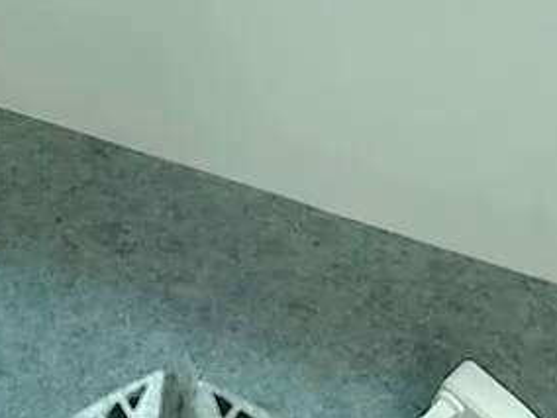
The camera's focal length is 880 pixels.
[request] From where this photo was taken, how far away is the spot at pixel 465,161, in inches? Use a full sentence.
[reply] The camera sees the spot at pixel 465,161 at a depth of 17.5 inches.
[request] Estimate the real-world distance between the spot at pixel 73,212 and the wall at 189,0. In inches, please. Use a full sentence.
[reply] The vector from the spot at pixel 73,212 to the wall at 189,0 has a length of 5.4 inches.
[request] The wall at 189,0 — depth, in inches? Use a full sentence.
[reply] The wall at 189,0 appears at a camera distance of 16.8 inches.
[request] Measure the spot at pixel 371,232 to the spot at pixel 95,354, straight line. In inches, please. Use a full sentence.
[reply] The spot at pixel 371,232 and the spot at pixel 95,354 are 6.6 inches apart.
[request] please estimate depth for the spot at pixel 438,242
In inches, please. Use a full sentence.
[reply] Along the camera's viewing axis, the spot at pixel 438,242 is 19.4 inches out.
[request] i need the depth for the spot at pixel 95,354
In inches, please. Use a full sentence.
[reply] Relative to the camera, the spot at pixel 95,354 sits at a depth of 17.0 inches.
[request] In the actual world, the spot at pixel 465,161 is how far from the spot at pixel 438,242, in inches? Use a full sentence.
[reply] The straight-line distance between the spot at pixel 465,161 and the spot at pixel 438,242 is 2.5 inches.
[request] quick q: the spot at pixel 73,212 farther from cam than the spot at pixel 383,63? Write 1 for yes and 0 for no.
[reply] 1
